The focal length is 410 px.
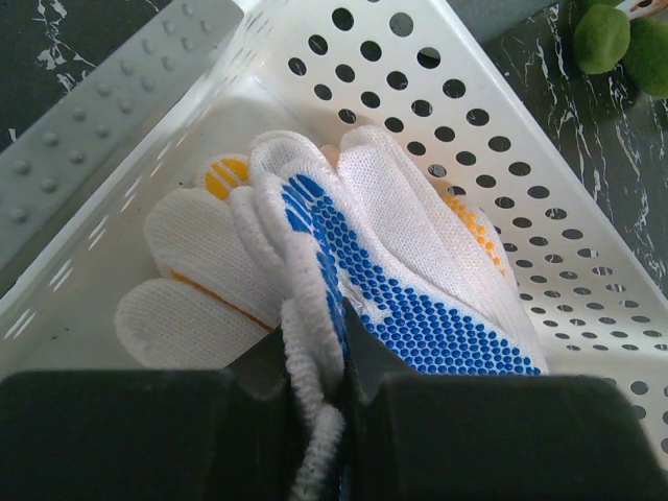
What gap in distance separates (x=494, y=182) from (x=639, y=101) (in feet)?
1.418

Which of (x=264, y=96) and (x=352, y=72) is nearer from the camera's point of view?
(x=352, y=72)

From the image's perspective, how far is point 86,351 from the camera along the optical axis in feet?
0.425

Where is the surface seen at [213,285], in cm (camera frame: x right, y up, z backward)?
(-3.5, -1.0, -12.8)

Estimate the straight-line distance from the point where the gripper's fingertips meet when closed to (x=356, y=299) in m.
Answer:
0.012

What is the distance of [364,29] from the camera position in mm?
140

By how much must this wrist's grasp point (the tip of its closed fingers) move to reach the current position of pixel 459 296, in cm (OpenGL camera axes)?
(5.2, 0.2, -0.6)

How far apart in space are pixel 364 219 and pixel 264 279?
43 millimetres

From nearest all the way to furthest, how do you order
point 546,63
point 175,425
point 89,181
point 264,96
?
point 175,425 → point 89,181 → point 264,96 → point 546,63

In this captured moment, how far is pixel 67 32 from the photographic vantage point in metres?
0.143

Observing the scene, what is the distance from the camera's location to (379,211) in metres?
0.154

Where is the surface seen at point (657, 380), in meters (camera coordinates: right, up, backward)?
(0.188, -0.072, -0.230)

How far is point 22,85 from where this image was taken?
134mm

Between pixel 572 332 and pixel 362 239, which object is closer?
pixel 362 239

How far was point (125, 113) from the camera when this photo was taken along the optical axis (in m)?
0.072

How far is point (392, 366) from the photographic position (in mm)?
83

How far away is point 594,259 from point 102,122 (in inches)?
8.10

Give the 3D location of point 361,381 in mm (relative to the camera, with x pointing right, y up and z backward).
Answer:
(6, -22, -72)

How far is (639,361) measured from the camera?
23.7cm

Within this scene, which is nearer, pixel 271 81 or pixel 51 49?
pixel 51 49

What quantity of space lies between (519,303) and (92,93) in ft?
0.540

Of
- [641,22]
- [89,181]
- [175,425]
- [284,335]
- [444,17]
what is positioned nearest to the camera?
[175,425]

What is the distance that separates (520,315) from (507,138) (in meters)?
0.071

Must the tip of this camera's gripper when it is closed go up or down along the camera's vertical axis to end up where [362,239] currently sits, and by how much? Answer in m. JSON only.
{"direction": "up", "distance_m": 0.024}

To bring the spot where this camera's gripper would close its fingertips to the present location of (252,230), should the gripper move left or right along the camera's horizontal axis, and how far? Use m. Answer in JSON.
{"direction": "left", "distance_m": 0.021}

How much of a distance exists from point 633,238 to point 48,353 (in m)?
0.476

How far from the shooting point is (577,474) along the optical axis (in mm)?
29
